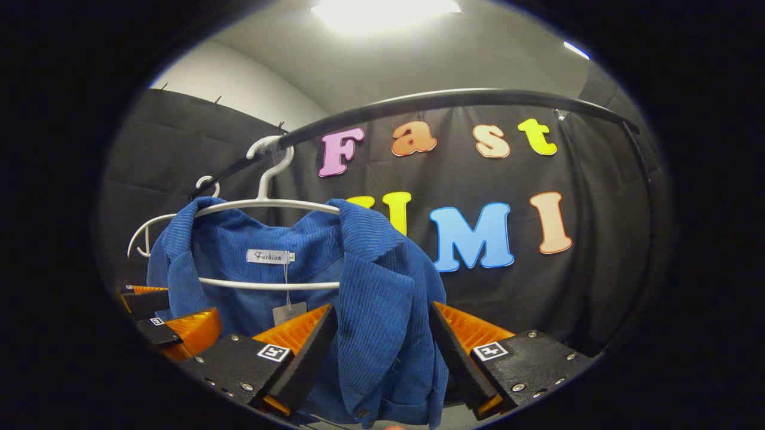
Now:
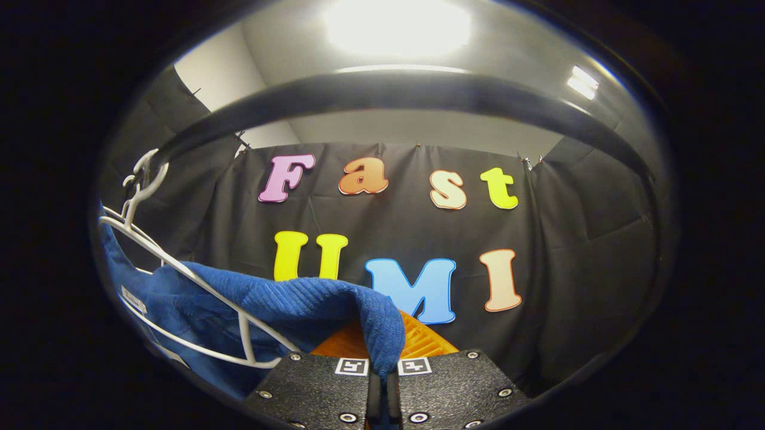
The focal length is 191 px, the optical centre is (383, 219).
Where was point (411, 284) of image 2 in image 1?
[472, 229]
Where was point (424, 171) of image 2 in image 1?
[466, 127]
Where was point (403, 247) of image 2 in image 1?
[460, 196]
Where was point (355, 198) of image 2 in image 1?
[410, 158]
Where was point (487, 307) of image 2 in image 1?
[542, 249]
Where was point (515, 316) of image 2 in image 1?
[567, 259]
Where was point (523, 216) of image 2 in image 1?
[564, 161]
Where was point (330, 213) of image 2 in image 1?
[390, 174]
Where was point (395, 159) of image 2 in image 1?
[437, 119]
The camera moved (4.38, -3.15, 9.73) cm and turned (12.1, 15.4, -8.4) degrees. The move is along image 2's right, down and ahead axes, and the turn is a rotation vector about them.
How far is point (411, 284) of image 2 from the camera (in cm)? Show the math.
Same point in image 1: (472, 229)
Lens distortion: too large to triangulate
Depth: about 64.6 cm
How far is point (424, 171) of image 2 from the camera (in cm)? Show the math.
Same point in image 1: (466, 127)
Lens distortion: too large to triangulate
Depth: about 88.5 cm
